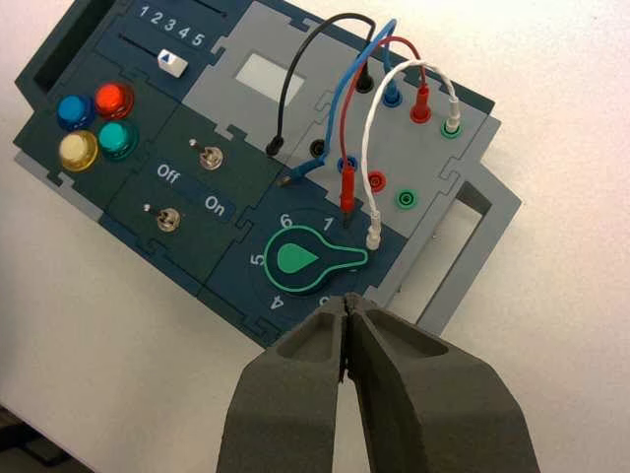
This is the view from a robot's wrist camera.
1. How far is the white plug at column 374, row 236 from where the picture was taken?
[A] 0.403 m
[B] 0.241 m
[B]
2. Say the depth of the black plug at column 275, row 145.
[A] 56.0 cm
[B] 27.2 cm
[B]
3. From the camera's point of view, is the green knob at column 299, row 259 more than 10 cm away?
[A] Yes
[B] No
[A]
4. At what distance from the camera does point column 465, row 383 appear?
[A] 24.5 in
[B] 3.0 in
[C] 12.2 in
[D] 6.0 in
[B]
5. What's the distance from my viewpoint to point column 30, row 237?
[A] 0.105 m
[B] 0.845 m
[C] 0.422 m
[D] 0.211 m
[C]
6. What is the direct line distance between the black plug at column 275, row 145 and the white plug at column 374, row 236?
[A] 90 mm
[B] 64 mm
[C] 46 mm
[A]
